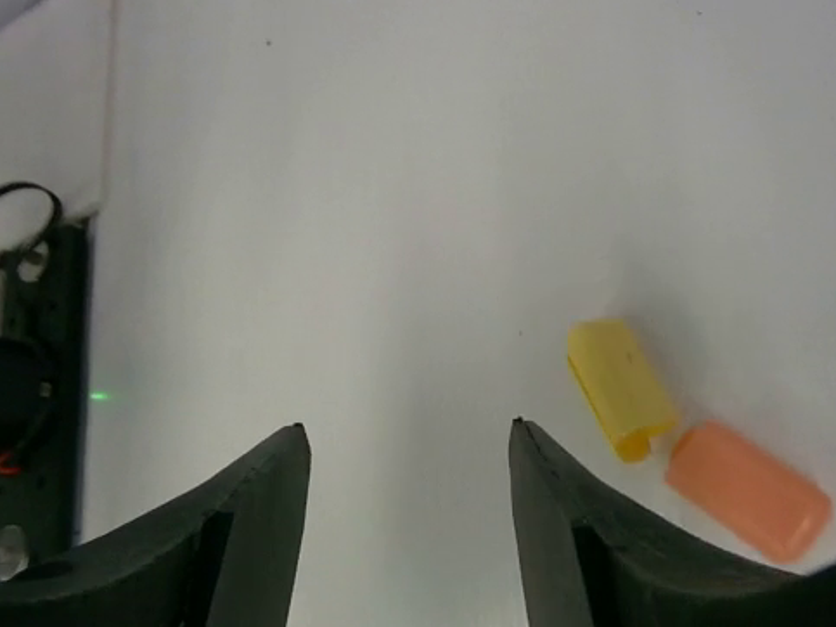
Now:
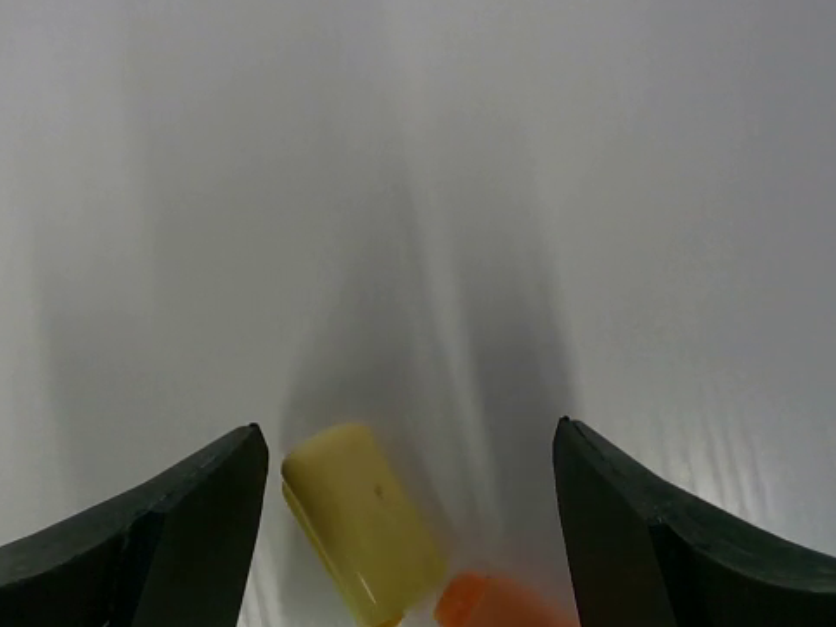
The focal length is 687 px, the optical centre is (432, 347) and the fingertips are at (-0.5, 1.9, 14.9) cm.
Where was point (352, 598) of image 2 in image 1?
[608, 429]
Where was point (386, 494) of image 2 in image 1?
[634, 358]
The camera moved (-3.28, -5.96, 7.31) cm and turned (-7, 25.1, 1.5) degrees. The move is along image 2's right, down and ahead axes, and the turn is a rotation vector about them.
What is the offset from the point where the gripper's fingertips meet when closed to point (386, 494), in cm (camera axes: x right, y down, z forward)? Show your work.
Match in image 1: (634, 358)
Lens distortion: small
Without the rotation = (634, 358) rotated by (7, -25.1, -1.5) degrees = (326, 272)
Disparity in y = 272 - 494 = -222 px
Pixels from centre = 272 - 347 = -75 px
Depth = (focal length · move down - pixels from centre · move ahead) / disparity = (687 · (-5.96) - (-75) · 7.31) / (-222) = (-4094.52 - (-548.25)) / (-222) = -3546.27 / (-222) = 16.0 cm
Right of the camera = (x - centre x) · depth / focal length = (386 - 432) · 16.0 / 687 = -1.1 cm
Down from the camera = (y - centre y) · depth / focal length = (494 - 347) · 16.0 / 687 = 3.4 cm
Offset = (right, down, depth) - fingertips = (-1.1, 3.4, 16.0) - (-0.5, 1.9, 14.9) = (-0.6, 1.5, 1.1) cm
Between the fingers? maybe
